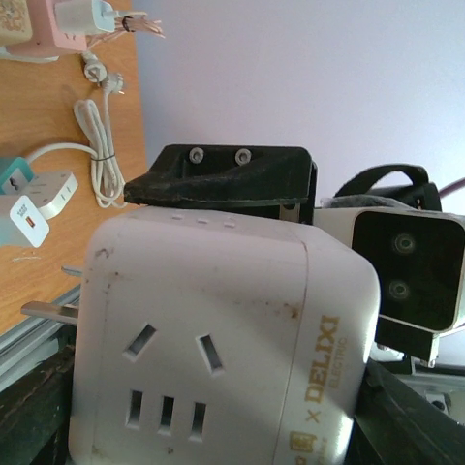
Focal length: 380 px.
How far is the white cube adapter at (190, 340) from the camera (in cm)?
7.3
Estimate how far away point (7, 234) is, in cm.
35.5
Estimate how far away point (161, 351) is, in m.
0.073
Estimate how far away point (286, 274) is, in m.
0.071
